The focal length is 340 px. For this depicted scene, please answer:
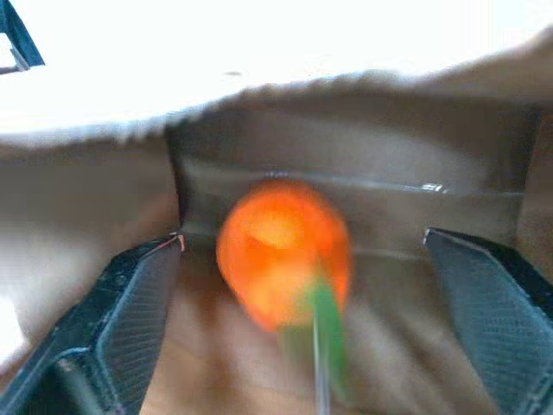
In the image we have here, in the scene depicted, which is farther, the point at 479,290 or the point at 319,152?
the point at 319,152

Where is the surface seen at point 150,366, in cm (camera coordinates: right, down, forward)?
(-2.8, 3.7, 7.8)

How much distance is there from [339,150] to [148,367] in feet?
0.380

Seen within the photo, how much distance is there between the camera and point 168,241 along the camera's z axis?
0.092m

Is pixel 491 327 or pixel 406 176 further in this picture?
pixel 406 176

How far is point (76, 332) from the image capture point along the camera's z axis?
60 millimetres

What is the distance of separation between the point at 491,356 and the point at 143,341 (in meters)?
0.077

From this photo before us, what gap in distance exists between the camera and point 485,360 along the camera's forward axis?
0.075 meters

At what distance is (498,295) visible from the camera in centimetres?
7.3

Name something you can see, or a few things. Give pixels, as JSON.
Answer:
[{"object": "orange carrot plush toy", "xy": [281, 251]}]

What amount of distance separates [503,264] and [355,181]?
0.090m

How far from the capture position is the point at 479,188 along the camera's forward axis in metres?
0.149

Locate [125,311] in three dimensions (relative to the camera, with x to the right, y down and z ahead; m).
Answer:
(-0.030, 0.021, 0.068)

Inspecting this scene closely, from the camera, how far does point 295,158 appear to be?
0.158 meters

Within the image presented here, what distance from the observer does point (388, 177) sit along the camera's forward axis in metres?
0.155

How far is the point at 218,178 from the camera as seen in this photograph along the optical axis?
16.7 cm

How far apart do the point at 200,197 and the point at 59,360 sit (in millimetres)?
118
